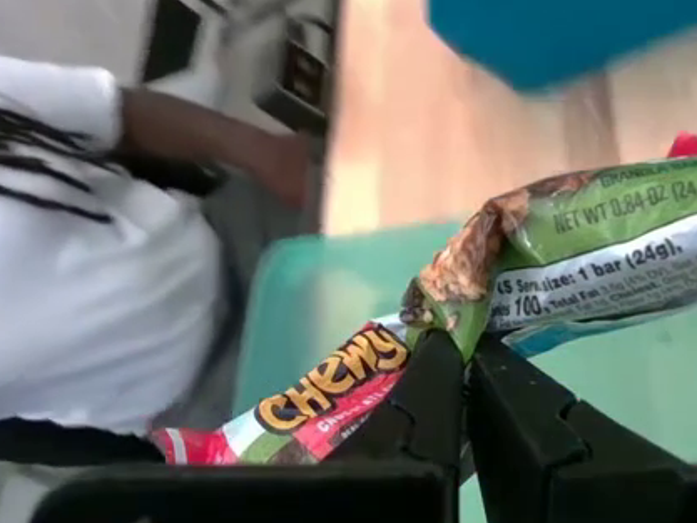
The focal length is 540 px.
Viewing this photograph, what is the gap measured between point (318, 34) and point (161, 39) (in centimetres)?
234.7

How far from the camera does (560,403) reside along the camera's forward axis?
71 millimetres

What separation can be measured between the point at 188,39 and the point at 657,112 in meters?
2.669

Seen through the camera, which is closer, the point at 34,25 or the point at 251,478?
the point at 251,478

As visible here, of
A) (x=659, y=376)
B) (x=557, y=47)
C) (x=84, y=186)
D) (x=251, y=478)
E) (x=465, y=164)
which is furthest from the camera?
(x=84, y=186)

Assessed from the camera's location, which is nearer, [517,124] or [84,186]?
[517,124]

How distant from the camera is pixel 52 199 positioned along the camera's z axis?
57.3 centimetres

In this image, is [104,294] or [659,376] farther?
[104,294]

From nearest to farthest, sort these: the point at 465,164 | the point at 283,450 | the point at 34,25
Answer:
the point at 283,450
the point at 465,164
the point at 34,25

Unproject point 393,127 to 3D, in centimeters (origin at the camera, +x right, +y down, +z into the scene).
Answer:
(2.9, -8.4, 33.8)

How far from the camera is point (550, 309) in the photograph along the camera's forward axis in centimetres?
9.9

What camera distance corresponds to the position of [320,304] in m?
0.336

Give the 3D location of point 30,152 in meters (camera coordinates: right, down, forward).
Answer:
(-0.306, -0.105, 0.559)

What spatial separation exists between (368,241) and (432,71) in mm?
113

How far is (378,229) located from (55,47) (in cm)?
230.3

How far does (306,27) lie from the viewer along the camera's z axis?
428 mm

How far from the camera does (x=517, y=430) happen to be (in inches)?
2.65

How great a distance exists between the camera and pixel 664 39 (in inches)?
8.87

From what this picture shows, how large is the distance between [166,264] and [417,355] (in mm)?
630

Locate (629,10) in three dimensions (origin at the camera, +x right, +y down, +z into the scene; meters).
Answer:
(0.116, -0.104, 0.210)

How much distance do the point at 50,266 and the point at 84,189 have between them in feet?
0.284

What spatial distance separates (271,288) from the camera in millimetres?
375

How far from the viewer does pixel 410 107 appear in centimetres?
33.2
